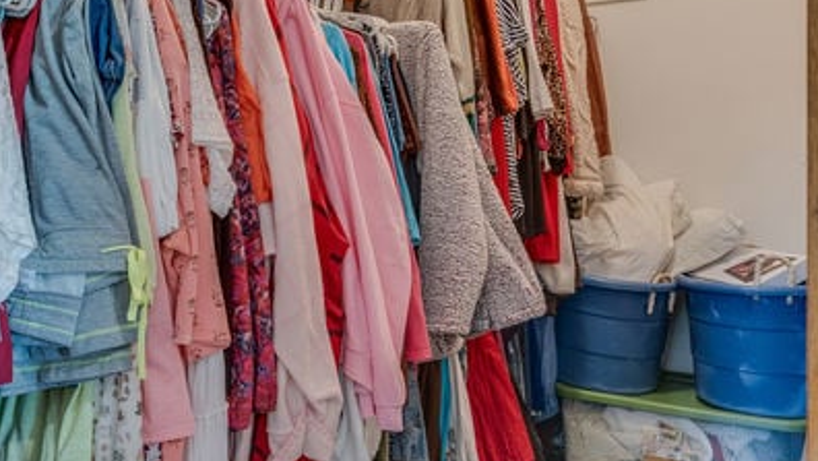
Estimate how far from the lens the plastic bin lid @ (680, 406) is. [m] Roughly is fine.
approx. 2.4 m
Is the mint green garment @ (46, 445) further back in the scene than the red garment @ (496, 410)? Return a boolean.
false
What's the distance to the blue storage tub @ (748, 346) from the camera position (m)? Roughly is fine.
approx. 2.3 m
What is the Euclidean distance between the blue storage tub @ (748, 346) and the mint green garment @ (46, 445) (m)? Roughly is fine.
approx. 1.8 m
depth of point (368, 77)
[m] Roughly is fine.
approx. 1.7 m
